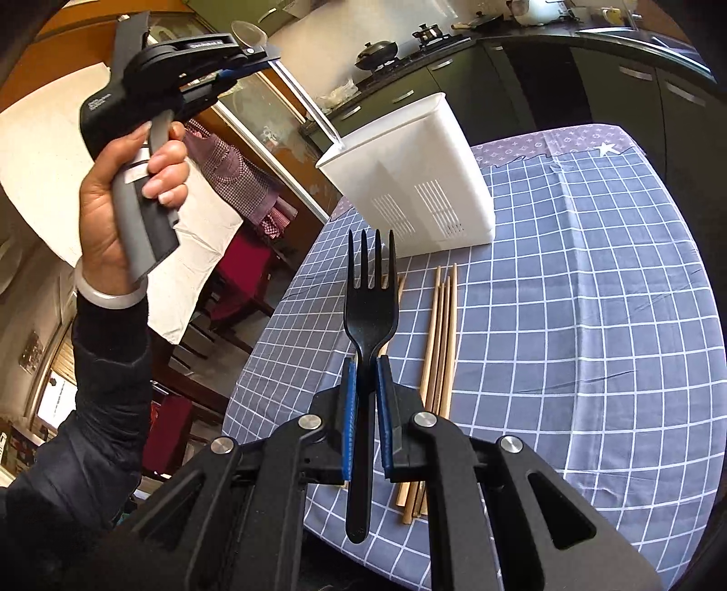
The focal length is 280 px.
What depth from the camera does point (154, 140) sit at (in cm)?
13.1

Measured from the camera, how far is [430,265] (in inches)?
12.40

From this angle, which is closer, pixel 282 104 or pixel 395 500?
pixel 395 500

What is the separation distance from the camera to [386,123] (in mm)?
244

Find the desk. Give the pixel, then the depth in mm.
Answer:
[591, 318], 167 mm

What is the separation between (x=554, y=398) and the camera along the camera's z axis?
15.8 cm

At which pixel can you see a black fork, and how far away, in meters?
(369, 318), 0.131 meters

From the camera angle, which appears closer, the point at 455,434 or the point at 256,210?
the point at 455,434

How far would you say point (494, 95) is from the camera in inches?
49.36

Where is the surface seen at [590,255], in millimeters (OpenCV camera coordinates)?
(212, -41, 192)

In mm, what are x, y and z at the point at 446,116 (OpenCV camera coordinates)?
(71, -151, 187)

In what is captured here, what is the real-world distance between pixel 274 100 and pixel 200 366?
236.2 centimetres

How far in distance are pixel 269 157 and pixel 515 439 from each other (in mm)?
1367

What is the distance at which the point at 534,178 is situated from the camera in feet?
0.937

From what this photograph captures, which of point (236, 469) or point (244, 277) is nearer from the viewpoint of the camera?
point (236, 469)

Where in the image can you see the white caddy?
(409, 177)

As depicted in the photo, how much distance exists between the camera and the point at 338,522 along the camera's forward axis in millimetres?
191

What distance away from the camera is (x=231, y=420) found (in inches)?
14.61

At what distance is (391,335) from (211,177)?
140.9 cm

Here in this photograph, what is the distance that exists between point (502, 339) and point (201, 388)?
1613mm
